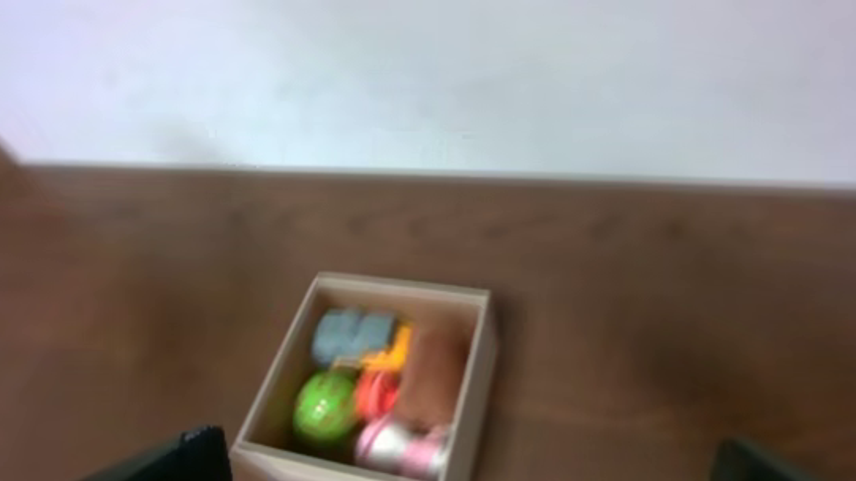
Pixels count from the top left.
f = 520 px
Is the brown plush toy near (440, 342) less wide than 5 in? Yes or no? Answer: yes
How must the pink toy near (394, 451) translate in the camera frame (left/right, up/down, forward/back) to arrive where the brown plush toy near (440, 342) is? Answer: right by 1.7 in, up by 3.9 in, forward by 0.5 in
